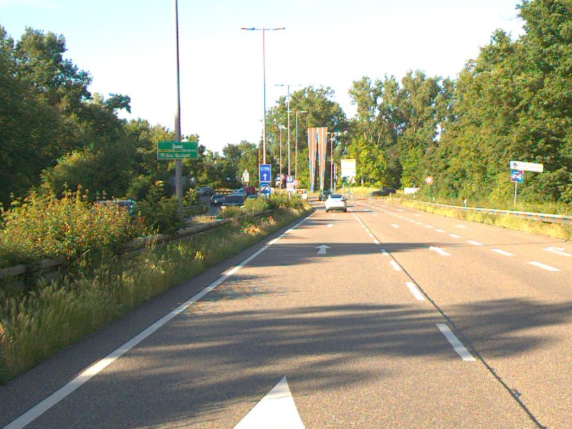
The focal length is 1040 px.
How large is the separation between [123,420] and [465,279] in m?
12.6

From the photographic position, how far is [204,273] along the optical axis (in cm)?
2027

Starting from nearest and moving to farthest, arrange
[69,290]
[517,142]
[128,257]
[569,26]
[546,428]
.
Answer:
[546,428]
[69,290]
[128,257]
[569,26]
[517,142]

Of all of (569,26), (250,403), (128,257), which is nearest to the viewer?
(250,403)

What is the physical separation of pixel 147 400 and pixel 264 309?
616 cm

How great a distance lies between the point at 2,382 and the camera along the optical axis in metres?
8.54

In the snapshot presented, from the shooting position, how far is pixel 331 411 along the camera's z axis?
740 cm

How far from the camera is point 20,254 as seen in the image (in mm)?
11843

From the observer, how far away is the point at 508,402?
25.2 ft

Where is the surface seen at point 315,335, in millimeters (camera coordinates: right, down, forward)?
(329, 1265, 11407)

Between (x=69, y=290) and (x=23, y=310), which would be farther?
(x=69, y=290)

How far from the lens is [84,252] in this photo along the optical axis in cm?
1414

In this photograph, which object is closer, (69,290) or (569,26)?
(69,290)

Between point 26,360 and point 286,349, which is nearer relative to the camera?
point 26,360

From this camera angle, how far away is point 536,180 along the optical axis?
64.1m

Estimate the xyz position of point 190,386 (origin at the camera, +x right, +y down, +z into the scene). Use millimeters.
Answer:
(-762, 1319, 8445)

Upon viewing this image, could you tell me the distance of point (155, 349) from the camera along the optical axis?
1044cm

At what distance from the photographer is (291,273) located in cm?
2030

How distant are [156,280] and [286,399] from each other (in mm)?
8470

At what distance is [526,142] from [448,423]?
5872cm

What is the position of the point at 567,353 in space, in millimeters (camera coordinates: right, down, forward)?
(2785, 1317, 10133)

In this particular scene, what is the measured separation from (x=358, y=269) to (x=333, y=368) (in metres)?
12.3

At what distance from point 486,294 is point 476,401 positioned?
8865 millimetres
